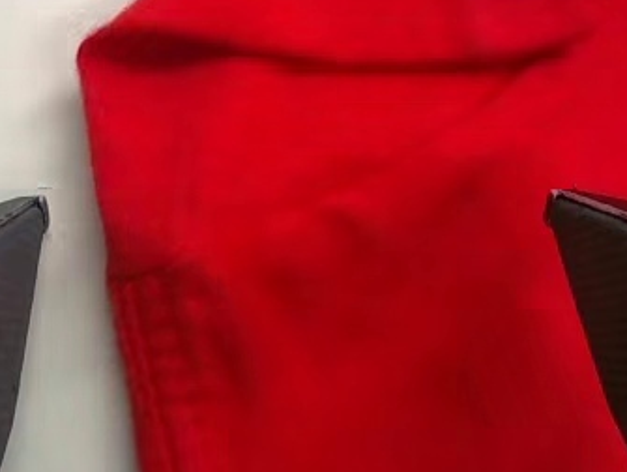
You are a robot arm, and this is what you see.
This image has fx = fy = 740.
Find the distance between the spot at pixel <375, 2> and the spot at pixel <603, 315>. In millimetres, please. Roughly is fine. Answer in JSON. -> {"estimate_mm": 68}
Say the depth of the spot at pixel <189, 328>. In millimetres, please. Roughly is fine. Answer in JSON. -> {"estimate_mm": 96}
How much distance lies between the spot at pixel <231, 379> and the spot at pixel <448, 90>, point to point (millimetres)? Roughly is fine. Answer in JSON. -> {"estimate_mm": 64}
Depth check: which is nearer the camera, the spot at pixel <448, 90> or the spot at pixel <253, 452>? Answer in JSON. -> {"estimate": "spot at pixel <253, 452>"}
Is the spot at pixel <231, 379> less than 200 millimeters from the camera? Answer in JSON. -> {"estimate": true}
Please tell me whether the spot at pixel <375, 2> or the spot at pixel <603, 315> is farther from the camera. Answer in JSON. -> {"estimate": "spot at pixel <375, 2>"}
Estimate how far from the lens the spot at pixel <64, 130> is. In millimetres, please. Roughly is fine. Answer in JSON. -> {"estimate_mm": 109}
Please determine how far apart the spot at pixel <64, 130> and the spot at pixel <253, 452> are. In millimetres, please. Roughly is fine. Answer in JSON. -> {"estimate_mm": 54}
